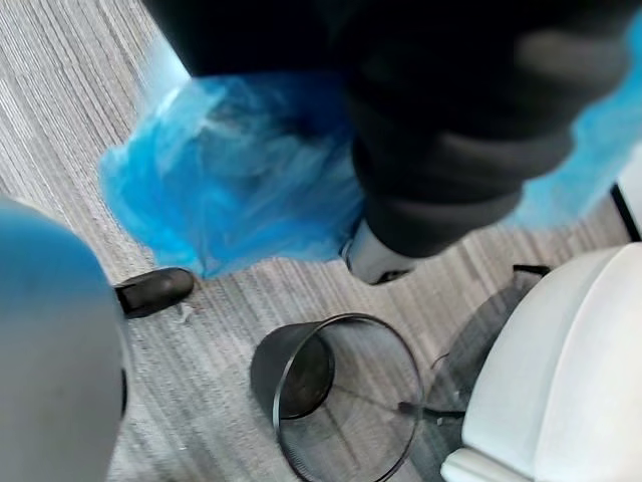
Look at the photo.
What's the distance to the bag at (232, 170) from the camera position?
It's roughly 0.083 meters from the lens.

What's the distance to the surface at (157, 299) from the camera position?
It's roughly 0.493 meters from the lens.

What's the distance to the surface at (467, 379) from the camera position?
It's roughly 0.808 meters from the lens.

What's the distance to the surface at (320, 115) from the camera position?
It's roughly 0.078 meters from the lens.

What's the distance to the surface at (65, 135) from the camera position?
It's roughly 0.500 meters from the lens.

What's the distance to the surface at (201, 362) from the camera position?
It's roughly 0.540 meters from the lens.

